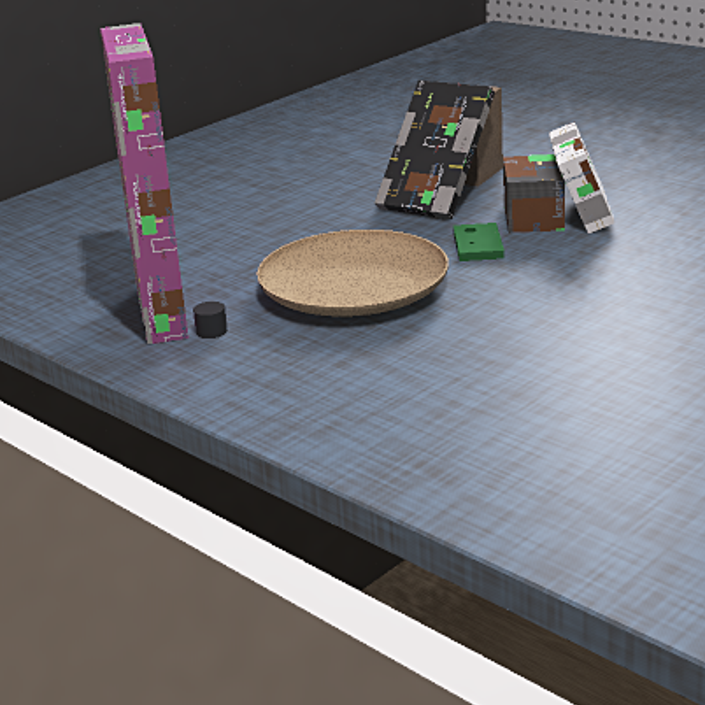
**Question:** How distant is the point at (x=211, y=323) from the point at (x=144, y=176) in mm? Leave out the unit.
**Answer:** 141

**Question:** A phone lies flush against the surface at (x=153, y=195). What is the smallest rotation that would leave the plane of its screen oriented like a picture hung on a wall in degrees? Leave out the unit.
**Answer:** 0

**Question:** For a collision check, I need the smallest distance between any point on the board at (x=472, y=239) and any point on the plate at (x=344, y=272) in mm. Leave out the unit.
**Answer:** 27

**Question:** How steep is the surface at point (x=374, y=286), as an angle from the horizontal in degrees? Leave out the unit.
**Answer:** 0

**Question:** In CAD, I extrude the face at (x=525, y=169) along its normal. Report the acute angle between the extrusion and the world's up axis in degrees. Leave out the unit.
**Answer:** 0

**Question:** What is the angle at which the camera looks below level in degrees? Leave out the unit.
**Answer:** 27

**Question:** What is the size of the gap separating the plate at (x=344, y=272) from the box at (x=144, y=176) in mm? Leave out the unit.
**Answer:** 70

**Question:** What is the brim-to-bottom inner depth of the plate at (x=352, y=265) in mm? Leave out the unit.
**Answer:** 21

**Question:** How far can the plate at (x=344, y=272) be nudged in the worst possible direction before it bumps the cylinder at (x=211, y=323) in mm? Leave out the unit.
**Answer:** 42

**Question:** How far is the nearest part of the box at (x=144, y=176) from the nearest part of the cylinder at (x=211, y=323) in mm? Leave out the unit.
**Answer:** 7

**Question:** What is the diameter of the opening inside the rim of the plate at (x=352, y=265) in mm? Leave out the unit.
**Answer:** 165

